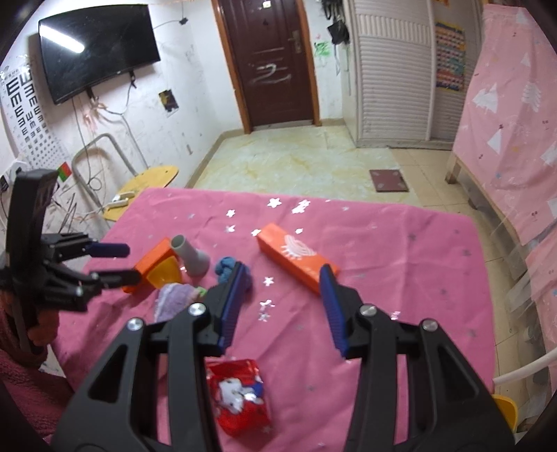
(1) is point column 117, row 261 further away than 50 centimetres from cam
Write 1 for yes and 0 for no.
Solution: 0
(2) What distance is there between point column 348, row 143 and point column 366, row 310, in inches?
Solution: About 82.0 inches apart.
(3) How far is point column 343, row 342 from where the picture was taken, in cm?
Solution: I'd say 6.9 centimetres.
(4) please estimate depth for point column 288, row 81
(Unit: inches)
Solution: Point column 288, row 81 sits about 78.5 inches away.
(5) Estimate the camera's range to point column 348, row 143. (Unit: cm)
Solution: It's about 191.3 centimetres away.
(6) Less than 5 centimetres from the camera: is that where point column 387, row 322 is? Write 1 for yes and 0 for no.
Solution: 0
